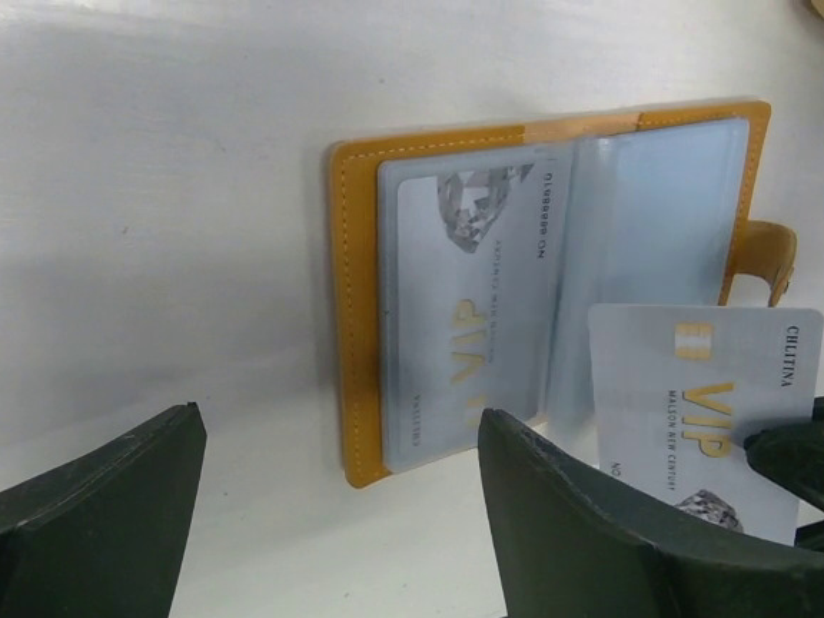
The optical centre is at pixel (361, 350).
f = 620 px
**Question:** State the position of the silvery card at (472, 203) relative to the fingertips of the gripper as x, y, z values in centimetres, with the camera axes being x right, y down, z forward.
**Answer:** (3.4, -5.6, 1.6)

